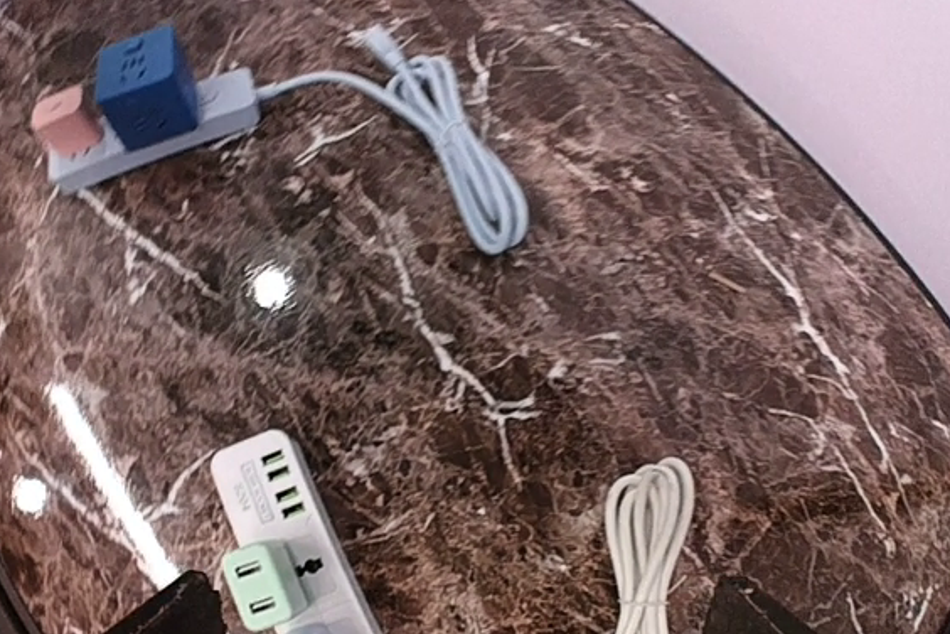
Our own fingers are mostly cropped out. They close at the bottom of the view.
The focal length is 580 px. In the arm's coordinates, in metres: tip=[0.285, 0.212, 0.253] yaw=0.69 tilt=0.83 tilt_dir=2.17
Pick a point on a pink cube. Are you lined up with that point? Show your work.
Pink cube: pixel (66, 122)
Spot straight below the gripper: (426, 564)
Gap right in the image ≈ -0.268 m
Gap up in the image ≈ 0.266 m
Image right, in the arm's axes = (cos(yaw), sin(yaw)) = (cos(0.69), sin(0.69)) = (0.771, 0.637)
Image up, in the arm's axes = (-sin(yaw), cos(yaw)) = (-0.637, 0.771)
Move = gap right × image right + gap up × image up = -0.268 × (0.771, 0.637) + 0.266 × (-0.637, 0.771) = (-0.376, 0.034) m
New position = tip + move = (0.285, 0.212) + (-0.376, 0.034) = (-0.091, 0.246) m
Distance to move = √((-0.376)² + 0.034²) = 0.378 m
Lined up (within 0.02 m)? 0.378 ≥ 0.02, so no
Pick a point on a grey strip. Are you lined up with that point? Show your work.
Grey strip: pixel (219, 105)
Spot straight below the gripper: (426, 564)
Gap right in the image ≈ -0.162 m
Gap up in the image ≈ 0.302 m
Image right, in the arm's axes = (cos(yaw), sin(yaw)) = (cos(0.69), sin(0.69)) = (0.771, 0.637)
Image up, in the arm's axes = (-sin(yaw), cos(yaw)) = (-0.637, 0.771)
Move = gap right × image right + gap up × image up = -0.162 × (0.771, 0.637) + 0.302 × (-0.637, 0.771) = (-0.317, 0.130) m
New position = tip + move = (0.285, 0.212) + (-0.317, 0.130) = (-0.032, 0.342) m
Distance to move = √((-0.317)² + 0.130²) = 0.343 m
Lined up (within 0.02 m)? 0.343 ≥ 0.02, so no
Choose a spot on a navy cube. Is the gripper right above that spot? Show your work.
Navy cube: pixel (147, 85)
Spot straight below the gripper: (426, 564)
Gap right in the image ≈ -0.191 m
Gap up in the image ≈ 0.271 m
Image right, in the arm's axes = (cos(yaw), sin(yaw)) = (cos(0.69), sin(0.69)) = (0.771, 0.637)
Image up, in the arm's axes = (-sin(yaw), cos(yaw)) = (-0.637, 0.771)
Move = gap right × image right + gap up × image up = -0.191 × (0.771, 0.637) + 0.271 × (-0.637, 0.771) = (-0.320, 0.087) m
New position = tip + move = (0.285, 0.212) + (-0.320, 0.087) = (-0.035, 0.299) m
Distance to move = √((-0.320)² + 0.087²) = 0.332 m
Lined up (within 0.02 m)? 0.332 ≥ 0.02, so no
